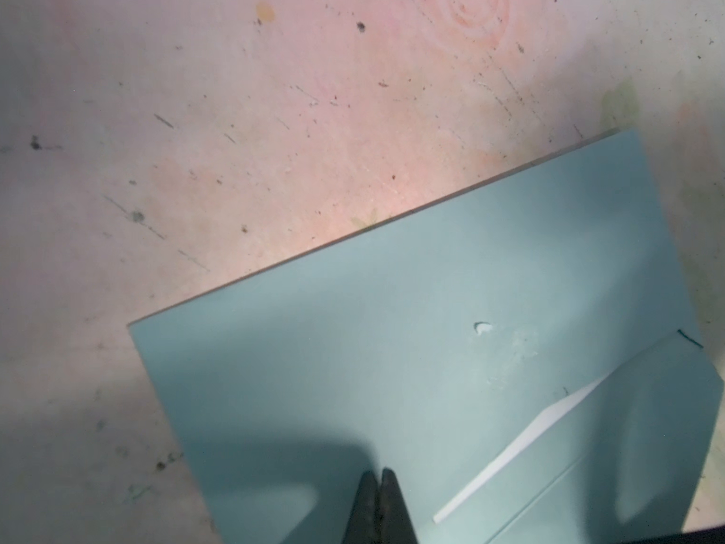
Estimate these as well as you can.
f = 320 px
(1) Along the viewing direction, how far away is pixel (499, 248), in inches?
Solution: Estimated at 4.8 in.
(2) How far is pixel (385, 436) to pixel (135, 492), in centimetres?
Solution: Best guess: 6.7 cm.
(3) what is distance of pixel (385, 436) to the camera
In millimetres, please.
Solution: That's 97 mm.
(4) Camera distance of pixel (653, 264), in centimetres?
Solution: About 14.9 cm.
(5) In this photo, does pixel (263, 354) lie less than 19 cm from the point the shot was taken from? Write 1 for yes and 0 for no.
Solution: 1
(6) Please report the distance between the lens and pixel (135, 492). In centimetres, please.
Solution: The camera is 7.8 cm from pixel (135, 492).
